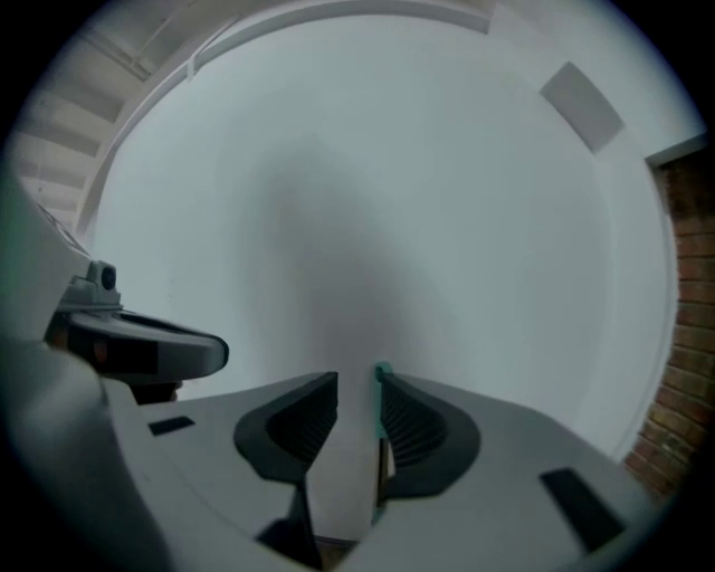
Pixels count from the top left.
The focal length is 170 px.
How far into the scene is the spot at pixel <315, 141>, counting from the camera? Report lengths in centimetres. 19.6 centimetres
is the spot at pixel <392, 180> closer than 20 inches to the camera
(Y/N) Y
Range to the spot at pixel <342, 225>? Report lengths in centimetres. 20.0 centimetres
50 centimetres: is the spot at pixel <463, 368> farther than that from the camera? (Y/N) N
